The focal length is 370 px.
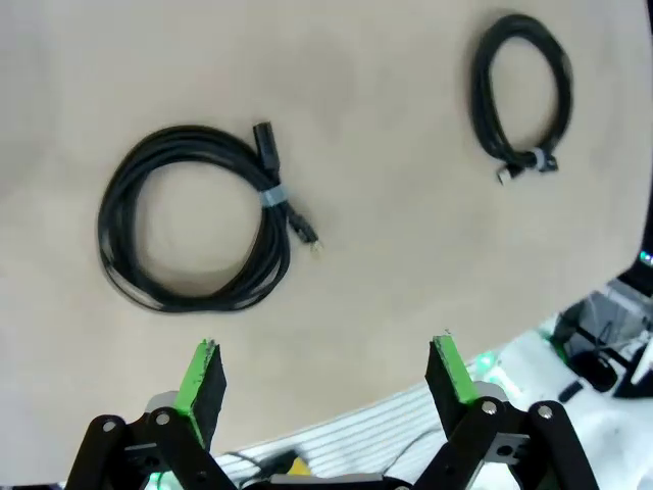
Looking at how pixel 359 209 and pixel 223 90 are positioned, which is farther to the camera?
pixel 359 209

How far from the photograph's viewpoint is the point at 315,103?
24.9 cm

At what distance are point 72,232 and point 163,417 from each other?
196mm

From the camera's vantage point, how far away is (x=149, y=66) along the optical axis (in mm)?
202

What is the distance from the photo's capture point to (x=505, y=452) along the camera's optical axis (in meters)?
0.092

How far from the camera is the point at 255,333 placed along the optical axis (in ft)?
0.988

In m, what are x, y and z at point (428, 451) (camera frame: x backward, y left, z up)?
(-0.749, -0.236, -0.462)

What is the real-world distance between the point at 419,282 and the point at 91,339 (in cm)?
29.4

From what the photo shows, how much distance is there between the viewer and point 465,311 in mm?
380

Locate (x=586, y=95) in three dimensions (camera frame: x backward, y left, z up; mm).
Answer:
(-334, -309, 185)

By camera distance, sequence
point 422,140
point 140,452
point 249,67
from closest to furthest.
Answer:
1. point 140,452
2. point 249,67
3. point 422,140

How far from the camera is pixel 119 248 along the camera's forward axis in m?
0.231

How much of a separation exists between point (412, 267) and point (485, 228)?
0.089 m

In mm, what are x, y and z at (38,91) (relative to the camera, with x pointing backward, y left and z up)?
(-177, 193, 108)

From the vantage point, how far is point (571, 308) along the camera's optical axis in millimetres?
2073

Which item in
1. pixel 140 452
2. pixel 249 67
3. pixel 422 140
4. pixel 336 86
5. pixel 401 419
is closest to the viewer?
pixel 140 452

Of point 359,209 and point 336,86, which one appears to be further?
point 359,209

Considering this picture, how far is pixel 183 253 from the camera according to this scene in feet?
0.839

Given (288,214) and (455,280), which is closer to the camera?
(288,214)

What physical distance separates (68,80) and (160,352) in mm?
220

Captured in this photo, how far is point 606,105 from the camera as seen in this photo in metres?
0.353

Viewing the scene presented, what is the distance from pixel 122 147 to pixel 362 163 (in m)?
0.175

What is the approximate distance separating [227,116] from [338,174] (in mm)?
93
